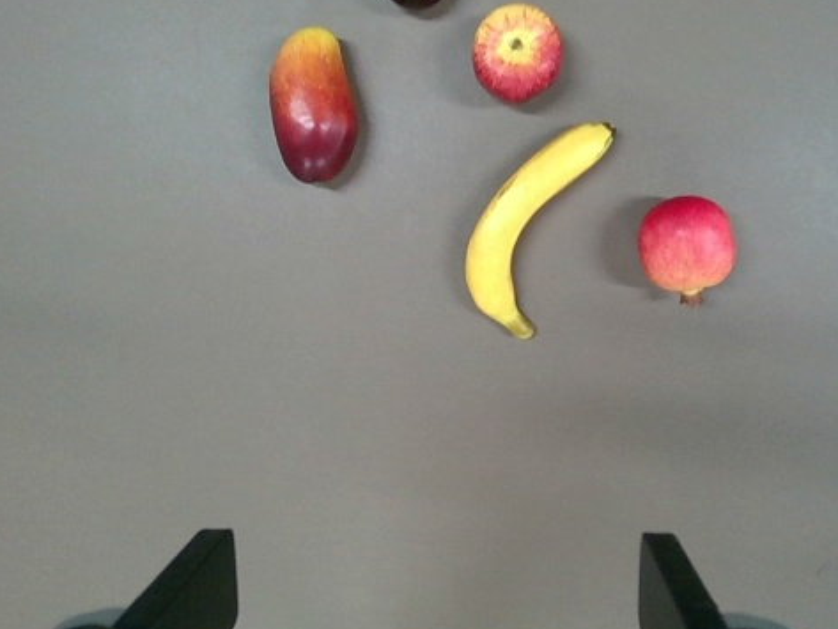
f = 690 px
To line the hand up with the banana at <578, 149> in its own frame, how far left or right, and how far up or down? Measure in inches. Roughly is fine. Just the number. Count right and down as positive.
3, -6
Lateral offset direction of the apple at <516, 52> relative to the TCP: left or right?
right
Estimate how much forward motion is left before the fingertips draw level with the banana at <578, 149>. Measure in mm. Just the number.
401
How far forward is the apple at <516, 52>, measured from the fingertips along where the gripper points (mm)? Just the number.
369
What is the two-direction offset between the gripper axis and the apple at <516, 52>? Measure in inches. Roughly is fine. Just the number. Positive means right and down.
1, -9
